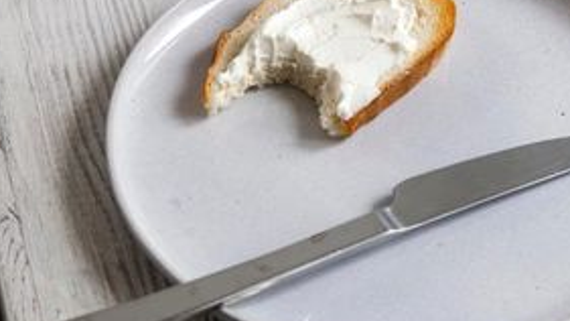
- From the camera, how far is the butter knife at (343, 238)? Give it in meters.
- Approximately 0.778 m.
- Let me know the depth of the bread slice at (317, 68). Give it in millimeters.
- Approximately 830 mm.
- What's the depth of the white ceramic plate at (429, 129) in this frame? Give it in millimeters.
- Approximately 837 mm.
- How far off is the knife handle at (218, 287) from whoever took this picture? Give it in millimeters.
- Approximately 758 mm.
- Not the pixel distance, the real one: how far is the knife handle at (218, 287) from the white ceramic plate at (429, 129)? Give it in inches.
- Approximately 4.9 in.
